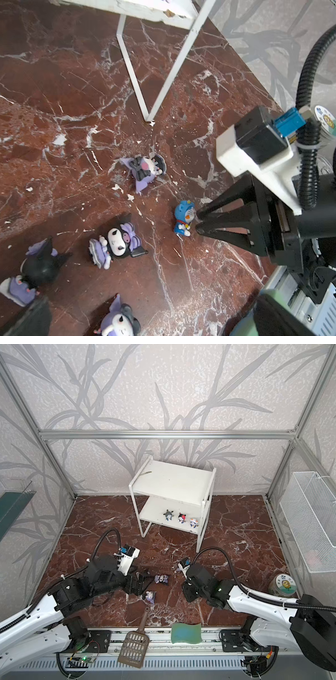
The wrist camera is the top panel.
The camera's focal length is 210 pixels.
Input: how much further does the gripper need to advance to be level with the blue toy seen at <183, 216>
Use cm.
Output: 19.6 centimetres
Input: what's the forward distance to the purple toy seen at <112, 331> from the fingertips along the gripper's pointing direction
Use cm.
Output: 6.4 centimetres
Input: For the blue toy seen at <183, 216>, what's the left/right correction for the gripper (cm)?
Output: 4.9 centimetres right
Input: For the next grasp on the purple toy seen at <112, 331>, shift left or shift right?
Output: left
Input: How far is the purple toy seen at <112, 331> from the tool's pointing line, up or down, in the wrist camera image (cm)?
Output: 12.2 centimetres down
